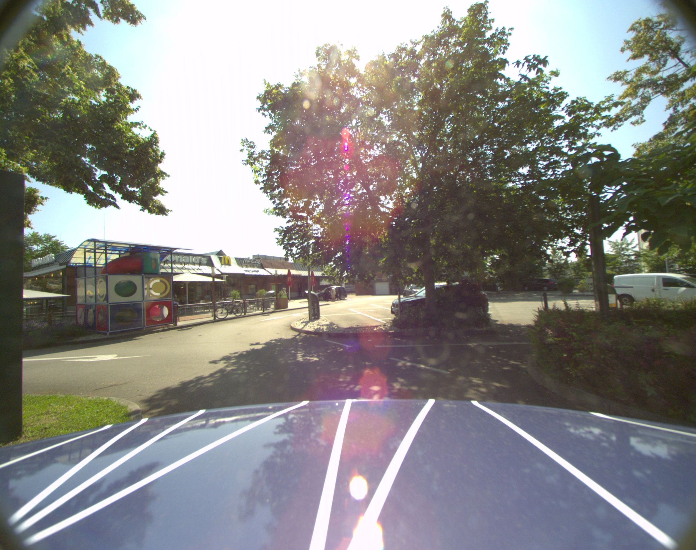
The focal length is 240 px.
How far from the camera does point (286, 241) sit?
10432 millimetres

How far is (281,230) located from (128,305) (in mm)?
7674

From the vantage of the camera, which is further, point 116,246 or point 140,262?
point 140,262

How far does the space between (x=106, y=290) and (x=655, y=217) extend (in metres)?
15.2

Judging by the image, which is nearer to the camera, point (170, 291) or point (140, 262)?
point (140, 262)

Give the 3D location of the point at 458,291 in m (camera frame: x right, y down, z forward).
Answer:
(4.59, 0.58, 10.32)

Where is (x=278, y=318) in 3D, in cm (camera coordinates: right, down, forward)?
(-427, 245, 1465)

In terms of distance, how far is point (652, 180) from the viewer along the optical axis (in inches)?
134

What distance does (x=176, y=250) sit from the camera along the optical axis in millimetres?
12373

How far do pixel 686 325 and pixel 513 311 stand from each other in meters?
11.2

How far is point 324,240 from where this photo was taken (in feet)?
33.0

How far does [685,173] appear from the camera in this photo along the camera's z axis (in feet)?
11.1

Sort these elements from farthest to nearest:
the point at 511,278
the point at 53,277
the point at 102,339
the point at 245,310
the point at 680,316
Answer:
the point at 511,278 > the point at 53,277 > the point at 245,310 > the point at 102,339 > the point at 680,316

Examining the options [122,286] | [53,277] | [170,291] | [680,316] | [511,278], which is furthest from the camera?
[511,278]

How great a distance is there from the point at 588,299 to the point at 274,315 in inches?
973

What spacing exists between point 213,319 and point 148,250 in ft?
15.9

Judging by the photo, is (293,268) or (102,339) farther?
(293,268)

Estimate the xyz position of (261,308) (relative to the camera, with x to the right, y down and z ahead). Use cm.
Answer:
(-596, 210, 1667)

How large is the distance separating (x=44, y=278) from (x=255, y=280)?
15879 millimetres

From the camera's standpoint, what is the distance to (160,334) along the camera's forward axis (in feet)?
36.2

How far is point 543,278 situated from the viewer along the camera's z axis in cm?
3366

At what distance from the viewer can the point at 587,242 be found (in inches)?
255

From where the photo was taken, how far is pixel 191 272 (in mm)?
21465
